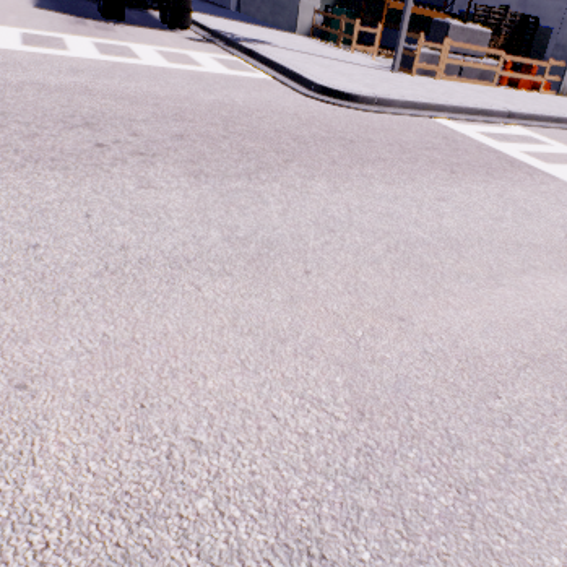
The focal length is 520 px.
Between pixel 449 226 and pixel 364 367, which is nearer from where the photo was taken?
pixel 364 367

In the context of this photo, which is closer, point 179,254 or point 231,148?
point 179,254

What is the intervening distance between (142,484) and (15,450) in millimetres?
607

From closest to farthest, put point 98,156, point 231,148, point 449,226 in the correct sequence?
point 449,226
point 98,156
point 231,148

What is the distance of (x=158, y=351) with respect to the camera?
334cm

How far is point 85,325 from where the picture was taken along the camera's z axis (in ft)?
11.5

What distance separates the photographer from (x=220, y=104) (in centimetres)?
941

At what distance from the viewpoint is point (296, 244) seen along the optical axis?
4.86 metres

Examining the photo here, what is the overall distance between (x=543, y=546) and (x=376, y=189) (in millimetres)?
4893

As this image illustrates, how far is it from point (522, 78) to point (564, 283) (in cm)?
1657

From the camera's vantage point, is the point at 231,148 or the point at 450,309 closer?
the point at 450,309

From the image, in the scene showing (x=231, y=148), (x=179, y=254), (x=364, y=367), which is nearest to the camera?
(x=364, y=367)

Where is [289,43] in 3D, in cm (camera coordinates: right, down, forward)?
(31, -872, 1864)

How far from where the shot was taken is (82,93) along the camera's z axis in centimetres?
860

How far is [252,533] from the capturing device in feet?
7.69

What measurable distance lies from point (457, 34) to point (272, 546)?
17.9m

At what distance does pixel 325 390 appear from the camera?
3167 millimetres

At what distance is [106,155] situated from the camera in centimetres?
628

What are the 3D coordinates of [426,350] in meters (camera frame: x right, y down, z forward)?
(1.03, 0.47, 3.63)

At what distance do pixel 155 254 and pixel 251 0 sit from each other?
87.8ft

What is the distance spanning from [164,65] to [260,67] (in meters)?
2.76

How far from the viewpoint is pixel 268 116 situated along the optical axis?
923 centimetres

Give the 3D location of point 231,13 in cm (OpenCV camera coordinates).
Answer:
(-248, -1364, 2641)
